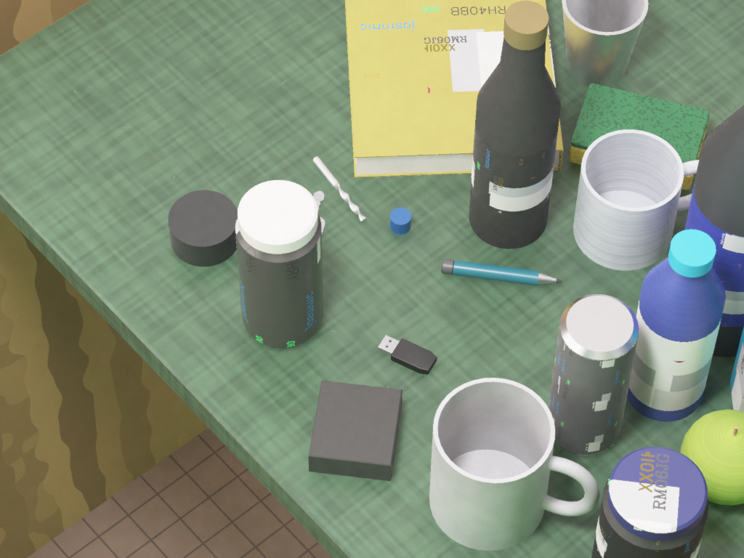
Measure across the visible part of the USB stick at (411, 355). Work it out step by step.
Physical span ≈ 4.2 cm
Opposite edges: (381, 342), (433, 366)
Apparent span = √((433 - 381)² + (366 - 342)²) = 57 px
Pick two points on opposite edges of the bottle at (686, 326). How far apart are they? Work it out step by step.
Physical span ≈ 5.6 cm
Opposite edges: (636, 317), (717, 333)
Apparent span = √((717 - 636)² + (333 - 317)²) = 83 px
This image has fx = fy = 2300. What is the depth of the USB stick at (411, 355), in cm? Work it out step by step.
Depth = focal length × physical span / apparent span = 2300 × 4.2 / 57 = 169.5 cm
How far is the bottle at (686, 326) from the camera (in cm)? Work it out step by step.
Depth = focal length × physical span / apparent span = 2300 × 5.6 / 83 = 155.2 cm
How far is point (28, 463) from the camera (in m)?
2.437
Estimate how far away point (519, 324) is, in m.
1.697
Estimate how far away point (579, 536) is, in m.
1.598
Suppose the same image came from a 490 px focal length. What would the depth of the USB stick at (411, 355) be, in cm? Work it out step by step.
Depth = focal length × physical span / apparent span = 490 × 4.2 / 57 = 36.1 cm
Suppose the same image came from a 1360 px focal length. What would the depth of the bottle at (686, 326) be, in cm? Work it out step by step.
Depth = focal length × physical span / apparent span = 1360 × 5.6 / 83 = 91.8 cm
